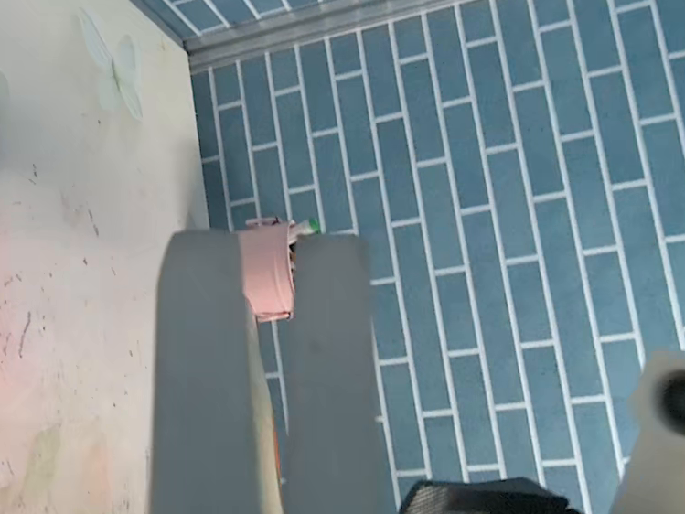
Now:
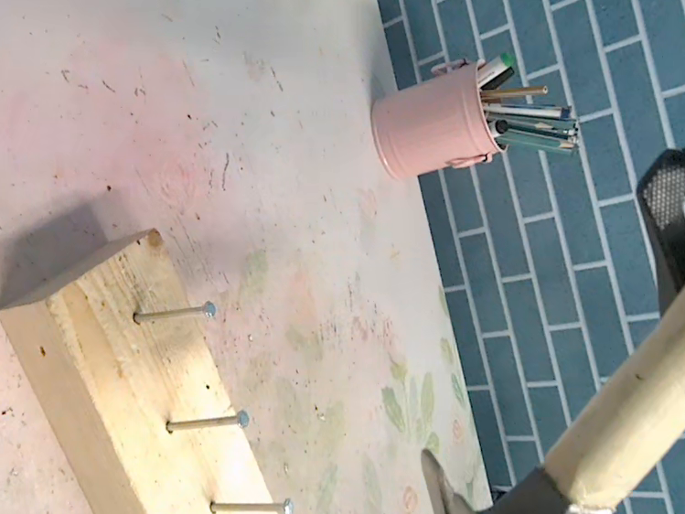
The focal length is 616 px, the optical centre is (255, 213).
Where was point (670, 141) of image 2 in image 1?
[440, 313]
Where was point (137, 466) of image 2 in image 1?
out of view
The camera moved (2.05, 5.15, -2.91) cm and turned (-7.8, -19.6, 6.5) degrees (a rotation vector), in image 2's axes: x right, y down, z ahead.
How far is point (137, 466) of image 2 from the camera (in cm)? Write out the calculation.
Match in image 1: out of view, so can't triangulate
Estimated depth ≈ 28.0 cm
